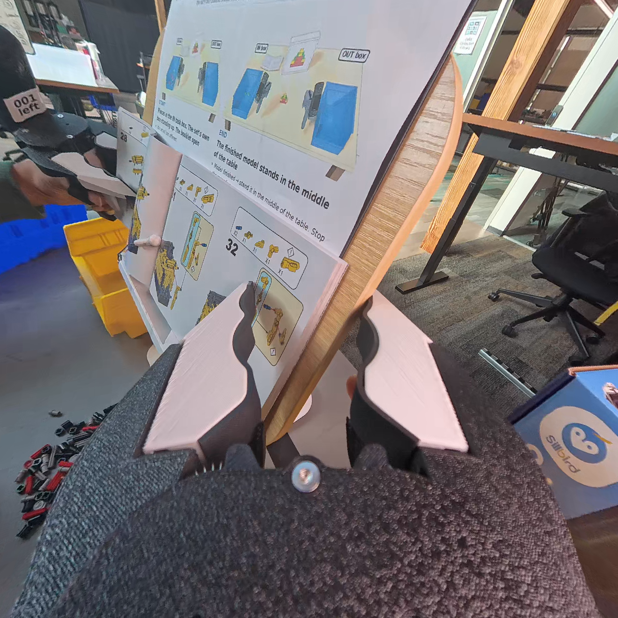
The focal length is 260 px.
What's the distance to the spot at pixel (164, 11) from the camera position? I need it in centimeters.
346.6 centimeters.

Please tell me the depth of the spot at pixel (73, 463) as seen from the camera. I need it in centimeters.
27.3 centimeters.

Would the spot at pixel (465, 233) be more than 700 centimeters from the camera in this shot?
No.

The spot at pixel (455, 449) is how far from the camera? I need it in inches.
2.4 inches.

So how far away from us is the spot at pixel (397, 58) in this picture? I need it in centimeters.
9.9 centimeters.

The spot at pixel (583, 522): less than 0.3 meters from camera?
Yes.

